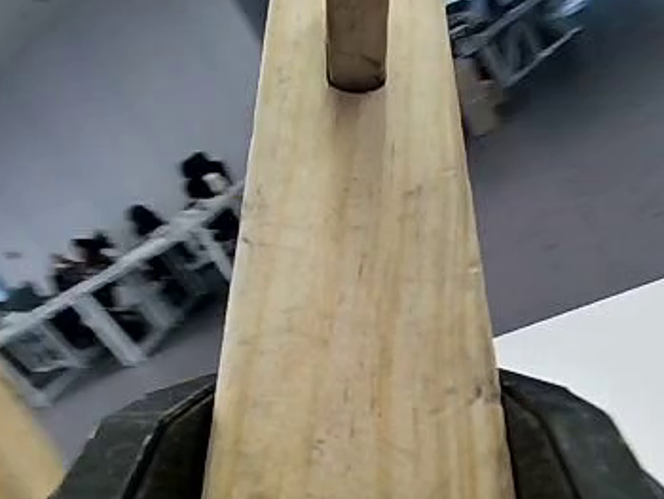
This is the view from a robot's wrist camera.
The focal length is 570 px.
[INFO] front-most of pixel 310,213, pixel 613,479: Pixel 613,479
[INFO] Euclidean distance pixel 325,240 to pixel 422,486: 4.2 cm
[INFO] pixel 300,71 distance from viewpoint: 11.8 cm
[INFO] sensor-to-pixel 422,486 distance: 6.8 cm
[INFO] measured depth of pixel 325,240: 9.4 cm
[INFO] pixel 334,399 camera distance: 7.7 cm
[INFO] pixel 463,433 distance from lens: 7.2 cm
[INFO] point-to-point distance pixel 613,479–pixel 310,213: 6.1 cm
